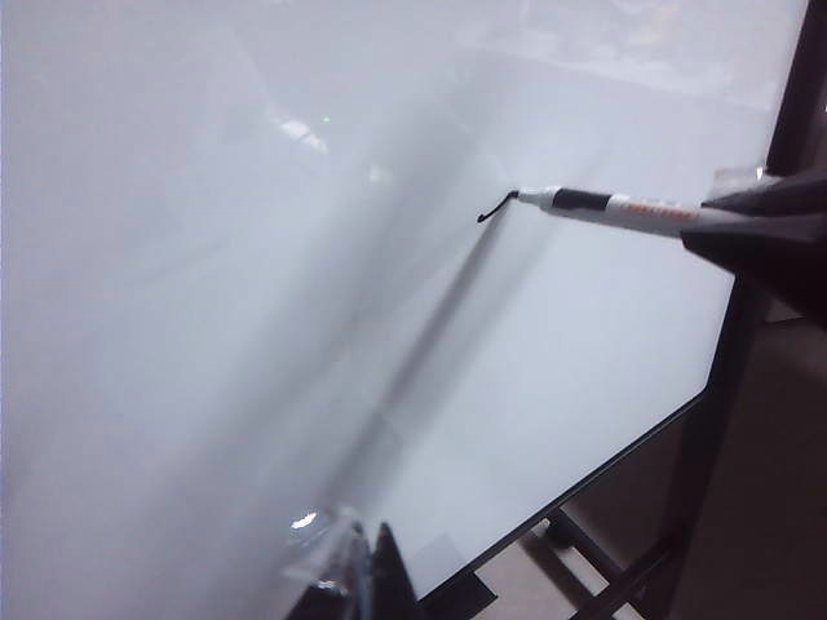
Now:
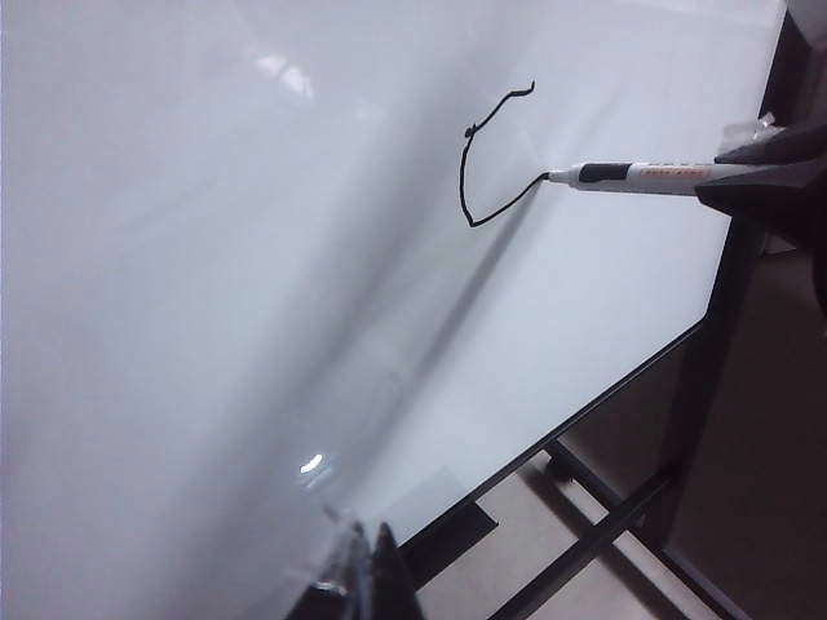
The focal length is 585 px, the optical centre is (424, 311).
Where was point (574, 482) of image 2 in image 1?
[574, 550]
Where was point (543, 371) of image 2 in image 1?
[545, 440]
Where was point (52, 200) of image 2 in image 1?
[95, 280]
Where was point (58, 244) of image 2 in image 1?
[96, 319]
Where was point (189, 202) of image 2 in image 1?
[219, 281]
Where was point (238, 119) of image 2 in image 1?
[270, 208]
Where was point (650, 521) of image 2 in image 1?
[650, 593]
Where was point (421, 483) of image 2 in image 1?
[422, 552]
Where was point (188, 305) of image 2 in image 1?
[209, 375]
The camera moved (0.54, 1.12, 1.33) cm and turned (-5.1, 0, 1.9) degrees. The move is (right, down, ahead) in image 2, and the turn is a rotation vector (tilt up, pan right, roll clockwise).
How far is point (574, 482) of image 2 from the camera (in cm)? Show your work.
Same point in image 1: (574, 550)
Lens distortion: small
Corrected for the turn = (574, 550) rotated by (5.1, 0, -1.9) degrees = (576, 486)
Disparity in y = 486 − 482 = 4 px, too small to triangulate
Depth ≈ 104.7 cm
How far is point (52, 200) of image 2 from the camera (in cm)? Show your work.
Same point in image 1: (95, 280)
Lens distortion: small
Corrected for the turn = (95, 280) rotated by (5.1, 0, -1.9) degrees = (91, 238)
Disparity in x = 91 − 52 = 39 px
Pixels from centre = 91 − 424 = -333 px
Depth = (focal length × move right − pixels from centre × move ahead) / disparity = (585 × 0.54 − (-333) × 1.33) / 39 = (315.9 − (-442.89)) / 39 = 758.79 / 39 = 19.5 cm
